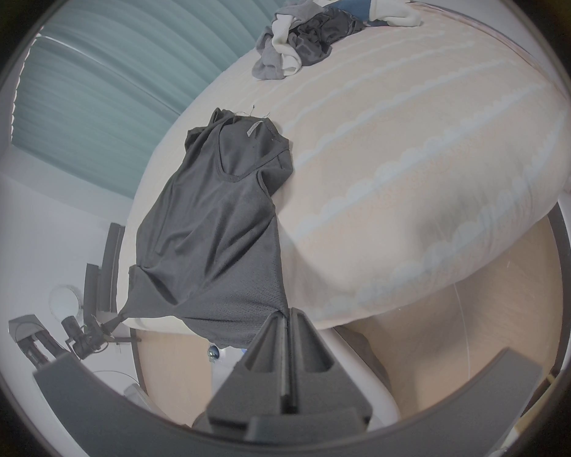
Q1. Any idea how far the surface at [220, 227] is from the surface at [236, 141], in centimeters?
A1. 15.7 cm

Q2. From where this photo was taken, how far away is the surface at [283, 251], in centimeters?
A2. 15.1 cm

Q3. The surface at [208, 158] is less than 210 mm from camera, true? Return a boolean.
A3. False

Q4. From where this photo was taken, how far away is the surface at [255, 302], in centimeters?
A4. 12.6 cm

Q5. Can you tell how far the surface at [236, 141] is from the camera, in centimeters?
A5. 23.8 cm

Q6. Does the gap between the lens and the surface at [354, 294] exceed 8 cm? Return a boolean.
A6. True

